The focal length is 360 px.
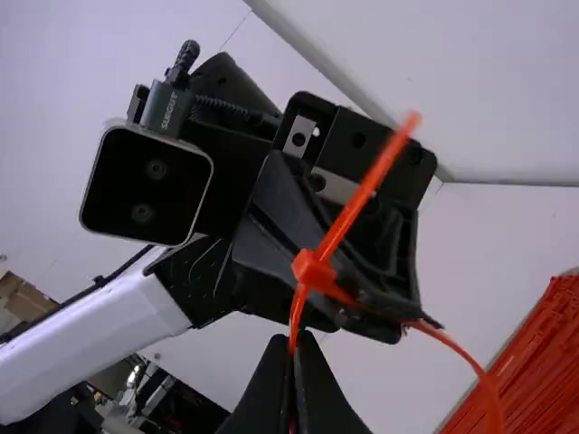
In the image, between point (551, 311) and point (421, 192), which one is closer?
point (421, 192)

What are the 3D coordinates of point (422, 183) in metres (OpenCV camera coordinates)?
(0.055, -0.016, 0.149)

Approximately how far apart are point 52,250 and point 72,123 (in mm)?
272

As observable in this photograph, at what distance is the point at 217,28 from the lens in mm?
754

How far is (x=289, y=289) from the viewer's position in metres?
0.17

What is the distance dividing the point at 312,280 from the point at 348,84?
82.2 centimetres

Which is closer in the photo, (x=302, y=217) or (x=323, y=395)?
(x=323, y=395)

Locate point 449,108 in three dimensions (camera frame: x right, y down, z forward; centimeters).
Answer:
(29.0, -20.7, 64.6)

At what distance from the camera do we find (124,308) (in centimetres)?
24.8

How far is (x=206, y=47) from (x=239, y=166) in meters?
0.71

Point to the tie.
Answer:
[349,215]

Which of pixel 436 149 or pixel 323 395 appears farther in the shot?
pixel 436 149

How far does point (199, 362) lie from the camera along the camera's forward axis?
83.6 centimetres

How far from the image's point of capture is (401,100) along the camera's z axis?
74.7cm

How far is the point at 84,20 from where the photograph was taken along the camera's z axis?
0.71 meters

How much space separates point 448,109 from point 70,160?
0.76 meters

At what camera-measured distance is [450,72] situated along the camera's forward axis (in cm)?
56.4

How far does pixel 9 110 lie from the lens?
71.0 centimetres
